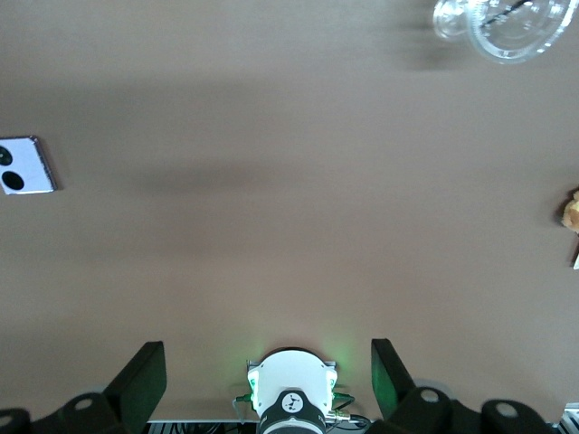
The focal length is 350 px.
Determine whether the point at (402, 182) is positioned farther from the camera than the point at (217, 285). No.
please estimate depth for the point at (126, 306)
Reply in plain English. It's 0.658 metres away.
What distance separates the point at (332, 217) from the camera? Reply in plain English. Roughly 0.572 metres from the viewpoint.
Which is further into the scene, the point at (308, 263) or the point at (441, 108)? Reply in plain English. That would be the point at (308, 263).
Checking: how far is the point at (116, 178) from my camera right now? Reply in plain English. Close to 0.541 metres.
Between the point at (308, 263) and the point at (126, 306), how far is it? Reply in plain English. 0.357 metres
